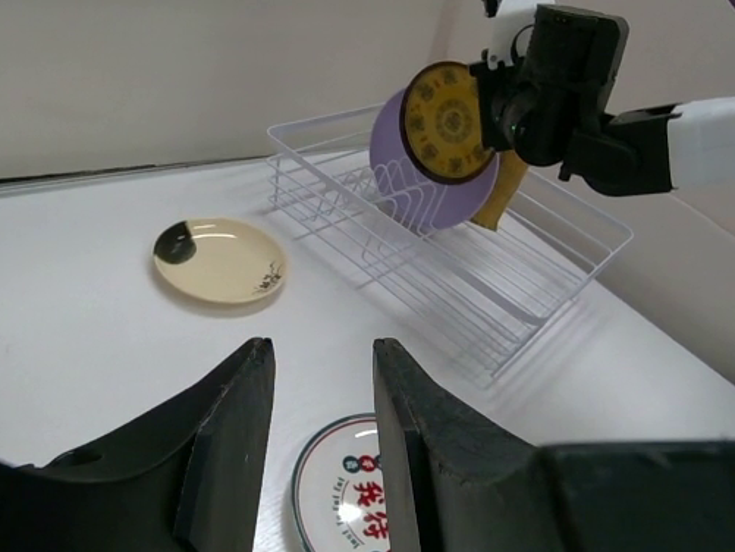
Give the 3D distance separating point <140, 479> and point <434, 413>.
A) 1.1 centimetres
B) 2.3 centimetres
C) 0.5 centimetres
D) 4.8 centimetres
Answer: D
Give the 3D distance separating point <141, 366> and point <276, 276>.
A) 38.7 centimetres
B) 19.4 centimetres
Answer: B
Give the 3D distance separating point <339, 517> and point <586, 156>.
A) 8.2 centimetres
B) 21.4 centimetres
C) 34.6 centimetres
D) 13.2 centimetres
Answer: C
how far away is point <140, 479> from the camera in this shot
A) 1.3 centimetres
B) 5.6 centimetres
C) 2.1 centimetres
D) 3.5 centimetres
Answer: B
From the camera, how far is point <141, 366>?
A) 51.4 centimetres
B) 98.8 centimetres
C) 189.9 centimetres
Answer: A
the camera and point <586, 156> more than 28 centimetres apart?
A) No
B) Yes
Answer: B
